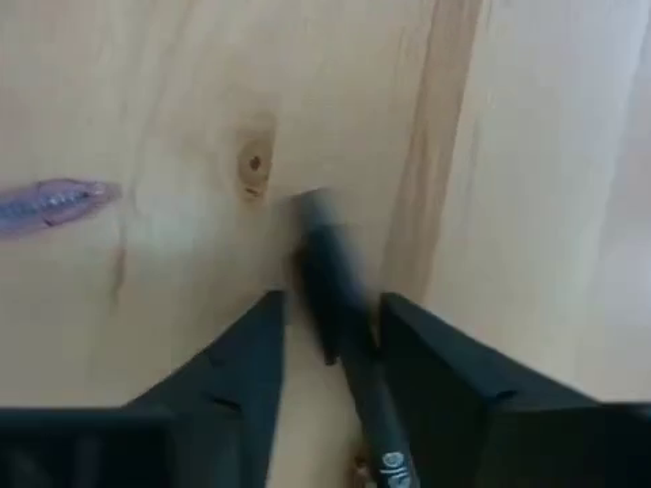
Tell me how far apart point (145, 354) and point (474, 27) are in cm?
9.4

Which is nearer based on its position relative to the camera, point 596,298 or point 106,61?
point 106,61

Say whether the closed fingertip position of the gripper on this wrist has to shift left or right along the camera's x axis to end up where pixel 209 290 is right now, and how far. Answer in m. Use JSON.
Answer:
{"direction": "left", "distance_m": 0.027}

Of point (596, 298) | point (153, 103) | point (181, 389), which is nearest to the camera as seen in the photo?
point (181, 389)

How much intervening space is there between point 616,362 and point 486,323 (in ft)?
0.115

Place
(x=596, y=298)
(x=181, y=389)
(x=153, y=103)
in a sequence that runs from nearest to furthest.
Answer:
(x=181, y=389), (x=153, y=103), (x=596, y=298)

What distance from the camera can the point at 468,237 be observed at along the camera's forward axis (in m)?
0.095

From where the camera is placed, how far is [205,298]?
3.47 inches

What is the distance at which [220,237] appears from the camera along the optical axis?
0.283ft

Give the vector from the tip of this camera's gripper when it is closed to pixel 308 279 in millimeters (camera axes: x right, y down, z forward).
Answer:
(-7, -11, -20)

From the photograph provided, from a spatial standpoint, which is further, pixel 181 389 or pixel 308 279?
pixel 308 279

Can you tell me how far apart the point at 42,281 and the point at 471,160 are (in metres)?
0.089

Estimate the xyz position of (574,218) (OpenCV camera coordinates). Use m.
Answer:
(0.054, -0.005, 0.098)

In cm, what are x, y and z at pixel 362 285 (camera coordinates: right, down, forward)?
(0.7, 0.9, 9.2)

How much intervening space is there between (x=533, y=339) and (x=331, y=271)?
0.050 meters

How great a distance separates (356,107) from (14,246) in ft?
0.233

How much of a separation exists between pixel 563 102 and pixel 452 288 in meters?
0.045

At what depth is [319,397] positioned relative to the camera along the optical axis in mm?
96

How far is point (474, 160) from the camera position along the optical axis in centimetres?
9.2

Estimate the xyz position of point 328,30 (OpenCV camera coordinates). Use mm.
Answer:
(1, -41, 85)

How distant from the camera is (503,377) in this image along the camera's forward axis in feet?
0.221

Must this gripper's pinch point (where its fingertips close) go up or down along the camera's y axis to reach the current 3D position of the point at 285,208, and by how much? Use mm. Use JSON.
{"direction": "up", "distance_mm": 25}

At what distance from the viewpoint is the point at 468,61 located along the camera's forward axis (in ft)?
0.292

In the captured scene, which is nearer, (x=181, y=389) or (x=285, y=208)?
(x=181, y=389)

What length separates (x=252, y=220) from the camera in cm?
8.7

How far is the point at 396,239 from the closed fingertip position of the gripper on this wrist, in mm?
28

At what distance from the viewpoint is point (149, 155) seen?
8.2 cm
